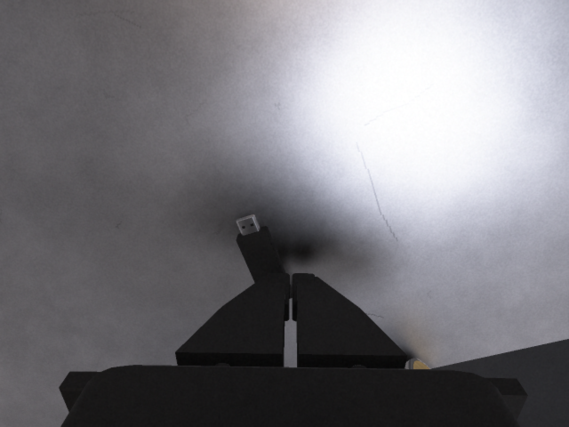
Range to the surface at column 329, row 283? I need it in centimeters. 15.3 centimeters.
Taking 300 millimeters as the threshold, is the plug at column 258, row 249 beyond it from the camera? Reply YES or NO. NO.
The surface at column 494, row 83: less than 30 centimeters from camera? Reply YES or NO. YES.
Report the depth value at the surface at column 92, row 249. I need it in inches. 6.0 inches.
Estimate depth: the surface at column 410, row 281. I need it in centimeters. 15.1 centimeters.
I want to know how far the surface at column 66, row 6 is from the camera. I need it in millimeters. 113 millimeters.
